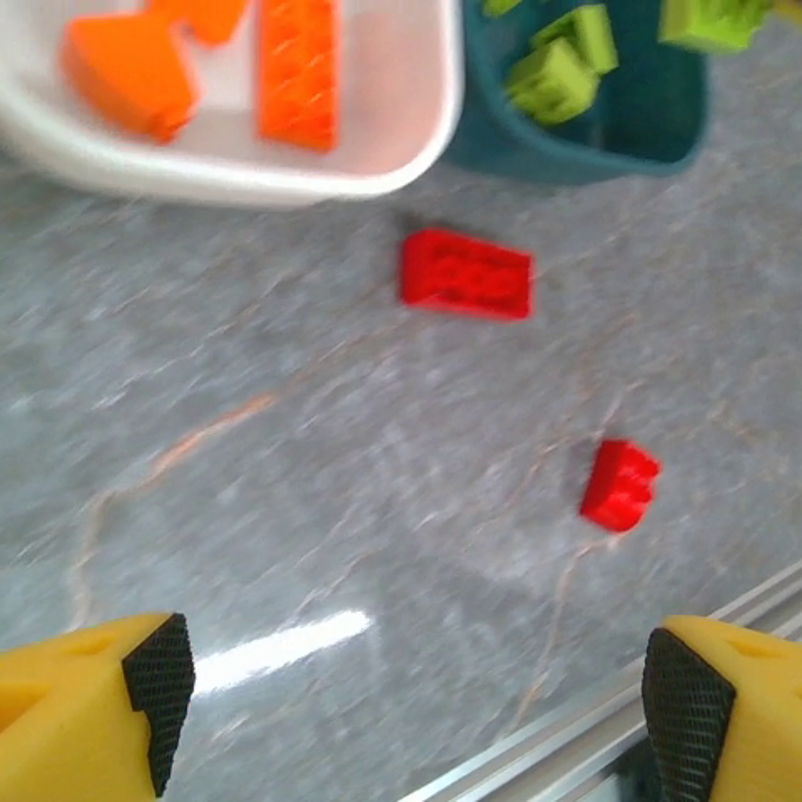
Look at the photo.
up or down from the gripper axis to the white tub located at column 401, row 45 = up
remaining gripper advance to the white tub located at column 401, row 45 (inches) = 8.7
